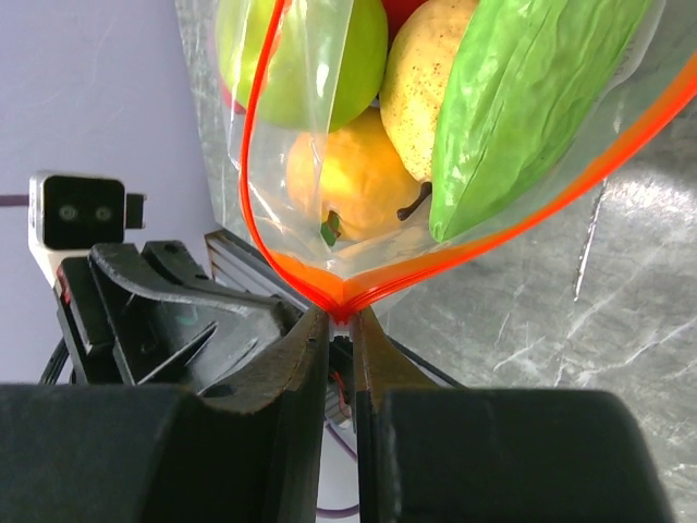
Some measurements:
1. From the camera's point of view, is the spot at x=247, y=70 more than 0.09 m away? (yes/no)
Yes
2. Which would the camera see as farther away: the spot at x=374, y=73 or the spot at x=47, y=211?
The spot at x=47, y=211
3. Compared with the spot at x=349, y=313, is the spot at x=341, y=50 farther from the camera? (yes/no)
Yes
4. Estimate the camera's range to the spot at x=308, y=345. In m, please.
0.101 m
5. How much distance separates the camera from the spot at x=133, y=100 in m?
0.528 m
